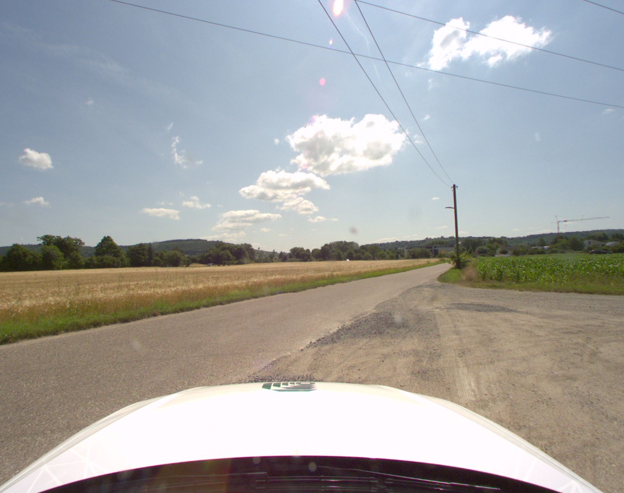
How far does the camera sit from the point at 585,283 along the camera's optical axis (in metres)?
13.3

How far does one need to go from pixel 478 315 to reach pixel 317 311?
400 cm

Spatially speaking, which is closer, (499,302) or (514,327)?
(514,327)

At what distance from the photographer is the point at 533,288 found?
13.4 m

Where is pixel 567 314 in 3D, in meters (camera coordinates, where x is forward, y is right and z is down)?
(8.26, 6.05, 1.62)

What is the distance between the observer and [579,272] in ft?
52.2

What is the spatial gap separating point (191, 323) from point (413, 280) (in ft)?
50.2

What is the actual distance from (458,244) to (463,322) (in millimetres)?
27786

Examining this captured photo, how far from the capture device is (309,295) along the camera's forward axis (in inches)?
515

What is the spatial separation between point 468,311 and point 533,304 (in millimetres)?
2720

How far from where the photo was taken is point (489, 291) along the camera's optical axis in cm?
1350

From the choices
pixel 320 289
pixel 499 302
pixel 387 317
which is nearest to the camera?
pixel 387 317

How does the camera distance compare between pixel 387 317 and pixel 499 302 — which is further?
pixel 499 302

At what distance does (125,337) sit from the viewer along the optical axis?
234 inches

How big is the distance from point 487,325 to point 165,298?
9.23 meters

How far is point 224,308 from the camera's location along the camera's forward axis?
381 inches

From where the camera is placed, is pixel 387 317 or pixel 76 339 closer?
pixel 76 339

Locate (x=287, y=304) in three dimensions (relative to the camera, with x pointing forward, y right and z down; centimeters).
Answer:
(1034, -83, 184)

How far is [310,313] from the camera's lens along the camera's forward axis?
28.7ft

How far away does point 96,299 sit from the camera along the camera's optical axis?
8.77 metres

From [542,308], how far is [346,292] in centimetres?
650

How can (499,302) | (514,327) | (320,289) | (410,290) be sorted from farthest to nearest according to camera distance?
(320,289) → (410,290) → (499,302) → (514,327)

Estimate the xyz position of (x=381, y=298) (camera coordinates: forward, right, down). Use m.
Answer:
(11.88, 2.43, 1.88)
